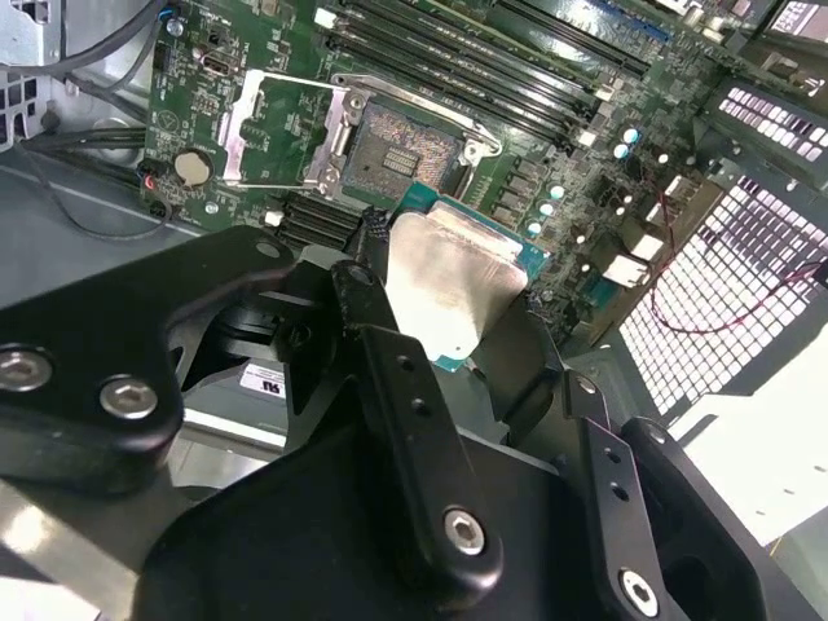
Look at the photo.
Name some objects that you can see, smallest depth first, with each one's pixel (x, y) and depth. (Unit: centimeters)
- red wire: [805, 271], 21.2 cm
- black cable: [114, 42], 22.4 cm
- green motherboard: [559, 123], 28.3 cm
- black cable: [136, 113], 30.0 cm
- black cable: [106, 144], 30.7 cm
- black cable: [126, 176], 32.5 cm

